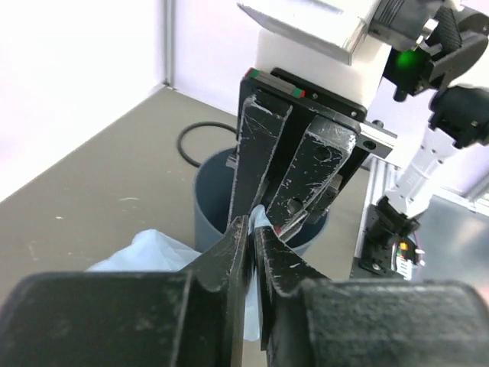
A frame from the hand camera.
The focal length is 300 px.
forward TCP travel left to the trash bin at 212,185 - 22.4 centimeters.
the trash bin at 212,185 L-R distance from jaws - Left: 6.0 centimeters.
